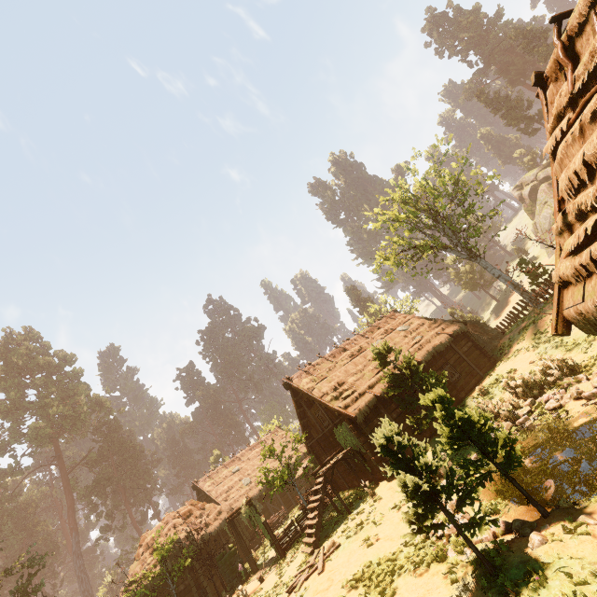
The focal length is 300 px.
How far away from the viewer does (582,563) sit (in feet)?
18.2

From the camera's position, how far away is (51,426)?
5131 centimetres

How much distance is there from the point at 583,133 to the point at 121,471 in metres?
70.2

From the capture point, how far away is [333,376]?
64.9ft

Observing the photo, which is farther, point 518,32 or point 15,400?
point 15,400

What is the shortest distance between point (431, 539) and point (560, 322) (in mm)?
7477

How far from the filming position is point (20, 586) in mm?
22844

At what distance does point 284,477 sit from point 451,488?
1272cm

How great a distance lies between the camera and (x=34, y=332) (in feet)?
203

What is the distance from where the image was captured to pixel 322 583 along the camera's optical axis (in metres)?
10.6

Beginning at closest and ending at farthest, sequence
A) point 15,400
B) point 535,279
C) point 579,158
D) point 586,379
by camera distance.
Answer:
point 579,158 → point 586,379 → point 535,279 → point 15,400

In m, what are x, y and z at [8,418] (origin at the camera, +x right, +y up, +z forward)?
(-51.15, -21.17, 52.72)

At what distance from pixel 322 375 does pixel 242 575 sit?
1314cm

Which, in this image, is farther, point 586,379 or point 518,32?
point 518,32

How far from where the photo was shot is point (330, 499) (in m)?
16.1

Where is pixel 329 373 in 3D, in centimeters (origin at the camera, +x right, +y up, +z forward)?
(214, -515, 2048)

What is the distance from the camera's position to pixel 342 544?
12.3 m

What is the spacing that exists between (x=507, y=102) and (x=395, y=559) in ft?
218

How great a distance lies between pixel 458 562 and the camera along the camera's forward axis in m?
7.49

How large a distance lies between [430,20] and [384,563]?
92.8 metres

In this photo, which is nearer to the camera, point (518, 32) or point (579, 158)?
point (579, 158)

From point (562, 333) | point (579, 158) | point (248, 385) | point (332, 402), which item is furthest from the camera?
point (248, 385)

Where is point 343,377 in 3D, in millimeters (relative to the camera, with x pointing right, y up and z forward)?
(2970, -5174, 19594)
